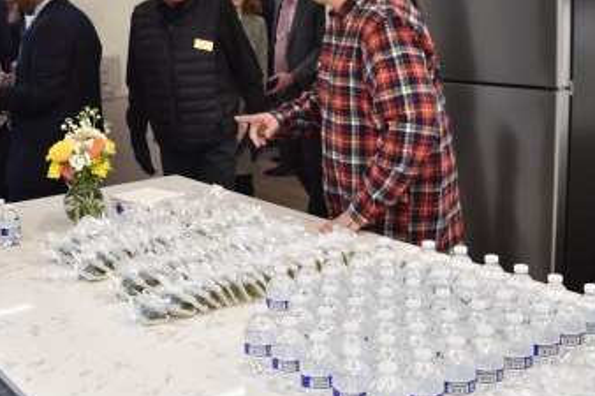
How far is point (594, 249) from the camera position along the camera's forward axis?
3.75 m

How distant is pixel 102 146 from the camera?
7.80 feet

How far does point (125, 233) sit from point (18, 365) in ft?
2.13

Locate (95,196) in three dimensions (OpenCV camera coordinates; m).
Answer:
(-0.59, 0.00, 2.46)

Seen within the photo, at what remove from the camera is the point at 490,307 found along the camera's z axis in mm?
1579

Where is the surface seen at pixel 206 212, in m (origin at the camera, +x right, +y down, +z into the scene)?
(-0.25, 0.04, 2.37)

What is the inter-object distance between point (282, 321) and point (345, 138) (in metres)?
0.95

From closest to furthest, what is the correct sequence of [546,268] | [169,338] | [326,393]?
[326,393]
[169,338]
[546,268]

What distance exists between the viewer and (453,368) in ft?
4.43

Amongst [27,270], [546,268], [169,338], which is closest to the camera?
[169,338]

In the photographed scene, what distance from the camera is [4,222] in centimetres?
230

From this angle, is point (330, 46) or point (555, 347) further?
point (330, 46)

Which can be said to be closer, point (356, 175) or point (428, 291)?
point (428, 291)

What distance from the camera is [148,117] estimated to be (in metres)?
3.52

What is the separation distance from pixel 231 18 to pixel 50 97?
80 cm

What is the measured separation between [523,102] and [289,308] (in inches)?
91.4

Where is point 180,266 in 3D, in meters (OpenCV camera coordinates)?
(-0.26, 0.15, 1.90)

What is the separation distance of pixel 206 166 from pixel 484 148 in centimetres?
124

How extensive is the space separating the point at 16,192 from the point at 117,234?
1371 millimetres

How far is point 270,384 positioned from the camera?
146 cm

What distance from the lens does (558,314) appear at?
1548 millimetres

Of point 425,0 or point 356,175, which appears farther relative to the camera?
point 425,0

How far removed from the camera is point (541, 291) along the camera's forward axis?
1.71 m
